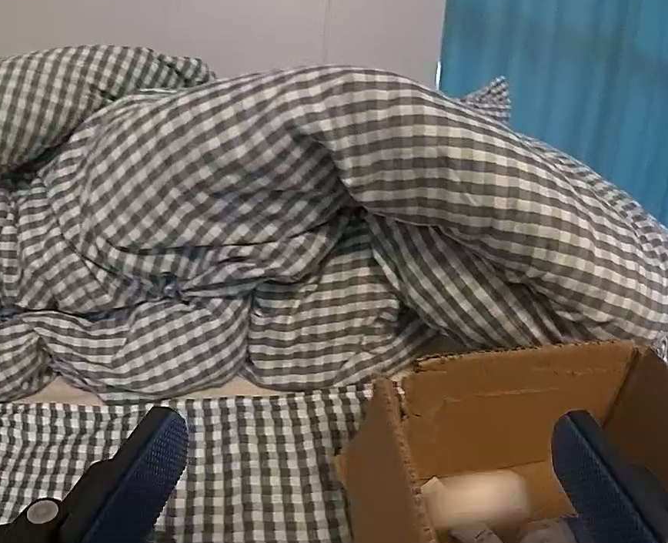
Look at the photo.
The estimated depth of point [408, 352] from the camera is 21 inches.
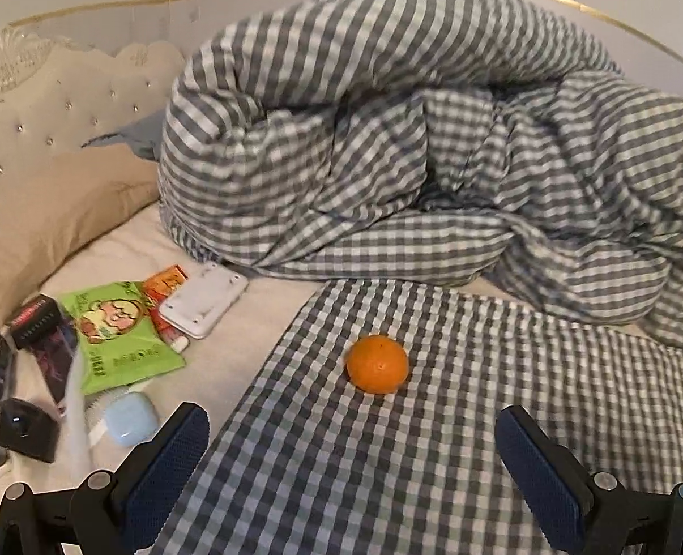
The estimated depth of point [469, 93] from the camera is 14 inches.
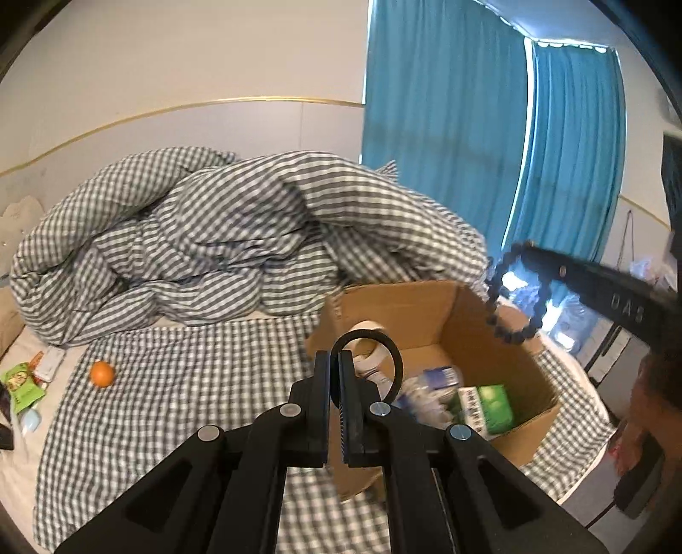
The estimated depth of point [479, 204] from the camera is 70 inches.
